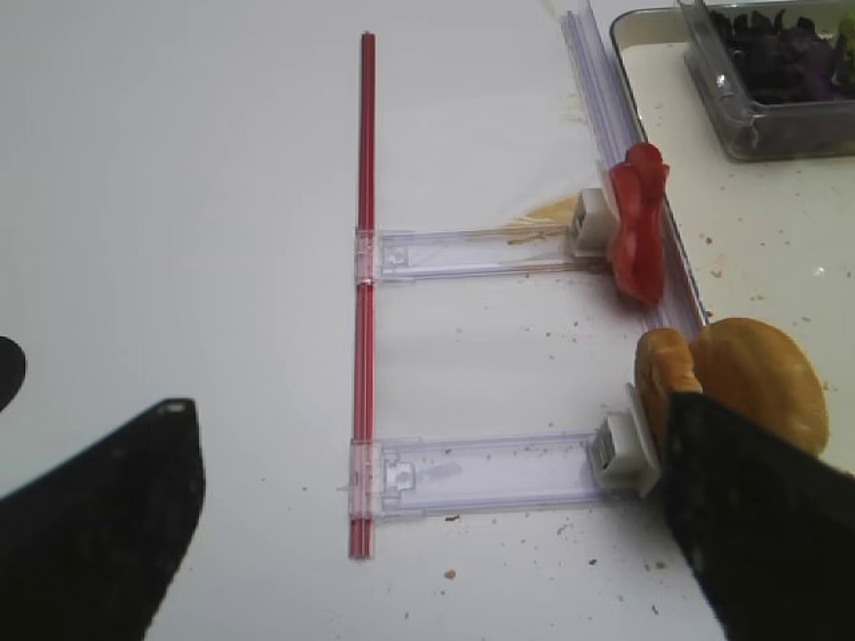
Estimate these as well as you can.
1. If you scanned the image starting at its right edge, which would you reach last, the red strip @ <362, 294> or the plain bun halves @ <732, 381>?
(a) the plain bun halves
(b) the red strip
b
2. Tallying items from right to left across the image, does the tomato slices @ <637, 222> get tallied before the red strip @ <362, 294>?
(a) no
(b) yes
b
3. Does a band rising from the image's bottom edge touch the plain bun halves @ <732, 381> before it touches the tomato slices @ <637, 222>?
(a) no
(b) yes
b
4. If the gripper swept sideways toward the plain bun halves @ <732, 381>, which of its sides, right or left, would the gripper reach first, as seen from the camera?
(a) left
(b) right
a
